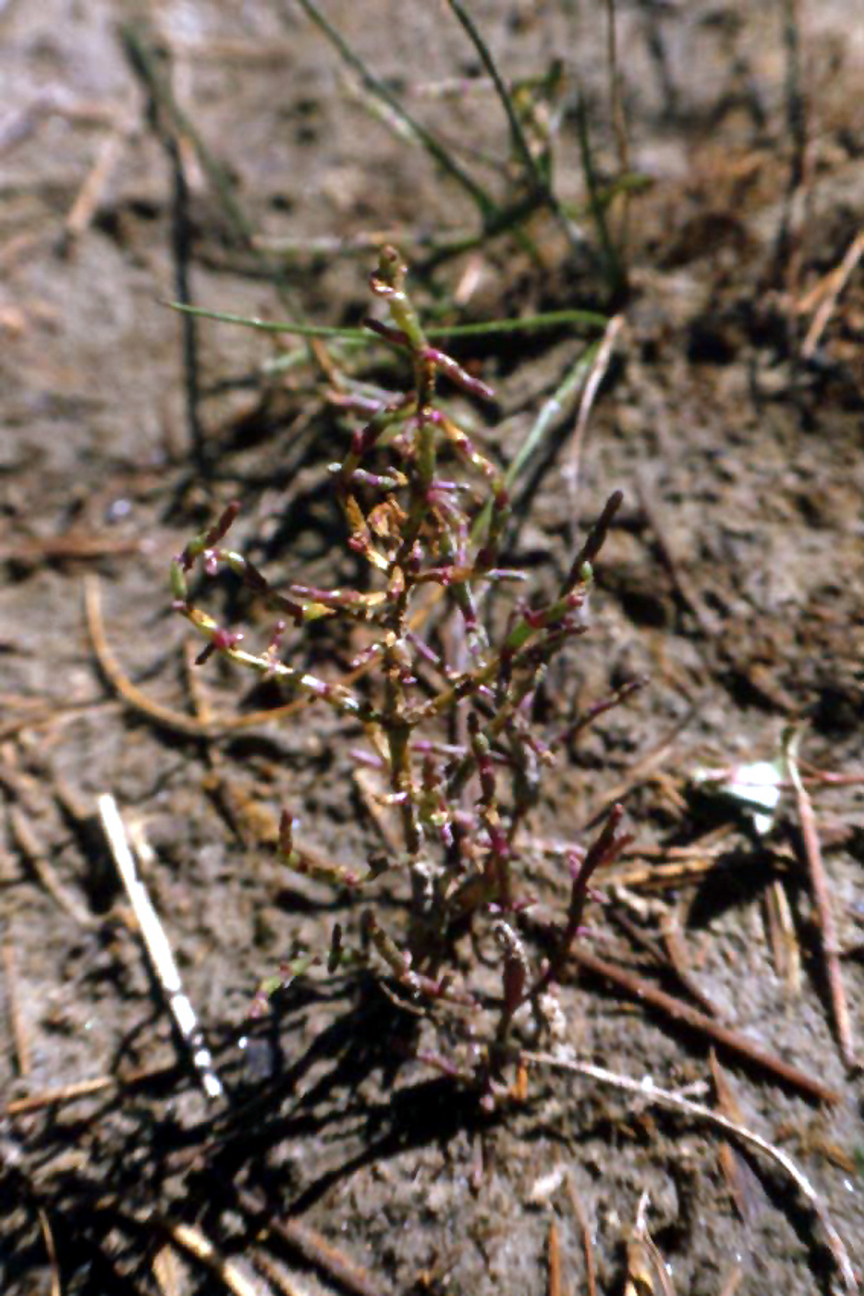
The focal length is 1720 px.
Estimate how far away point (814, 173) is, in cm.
30.2
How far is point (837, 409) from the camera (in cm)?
27.6
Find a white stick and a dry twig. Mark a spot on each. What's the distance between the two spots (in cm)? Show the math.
White stick: pixel (159, 946), depth ≈ 24.9 cm
Dry twig: pixel (704, 1026), depth ≈ 23.0 cm
Offset across the image ≈ 7.6 cm
Depth offset = 24.9 - 23.0 = 1.9 cm
Straight-line distance = sqrt(offset across the image^2 + depth offset^2) = sqrt(7.6^2 + 1.9^2) = 7.8 cm
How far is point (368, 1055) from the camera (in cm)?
23.5
